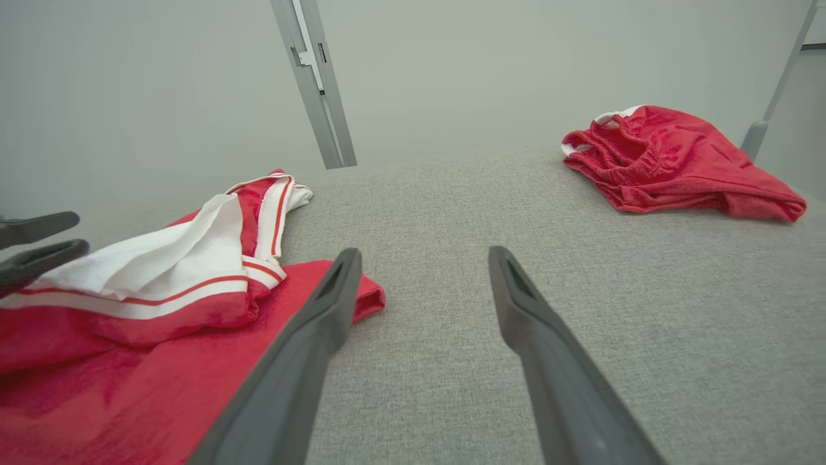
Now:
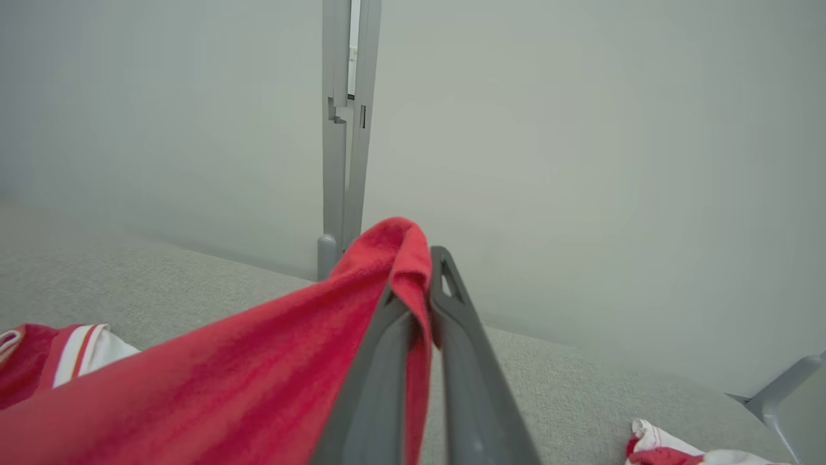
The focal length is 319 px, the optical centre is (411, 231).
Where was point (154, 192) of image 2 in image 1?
[181, 191]
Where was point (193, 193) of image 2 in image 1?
[213, 177]
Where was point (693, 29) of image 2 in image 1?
out of view
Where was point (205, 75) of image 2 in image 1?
[189, 68]
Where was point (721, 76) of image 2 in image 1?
out of view
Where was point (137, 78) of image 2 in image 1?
[137, 94]
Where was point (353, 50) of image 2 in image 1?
[296, 0]
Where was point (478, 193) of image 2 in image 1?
[434, 81]
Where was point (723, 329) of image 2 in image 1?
hidden
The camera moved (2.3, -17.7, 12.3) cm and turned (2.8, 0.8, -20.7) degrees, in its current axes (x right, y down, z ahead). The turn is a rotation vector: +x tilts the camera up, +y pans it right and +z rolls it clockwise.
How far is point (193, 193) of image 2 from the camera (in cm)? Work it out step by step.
Same point in image 1: (213, 177)
Lens distortion: small
Corrected for the turn = (213, 177) rotated by (-2.8, -0.8, 20.7) degrees = (238, 125)
Shift in y = 125 − 193 = -68 px
Pixels from centre = 125 − 231 = -106 px
Depth = (focal length × move down − pixels from centre × move ahead) ÷ shift = (319 × (-17.7) − (-106) × 12.3) ÷ (-68) = (-5646.3 − (-1303.8)) ÷ (-68) = -4342.5 ÷ (-68) = 63.9 cm
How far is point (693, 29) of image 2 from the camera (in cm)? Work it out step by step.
Same point in image 1: out of view, so can't triangulate
Estimated depth ≈ 38.5 cm
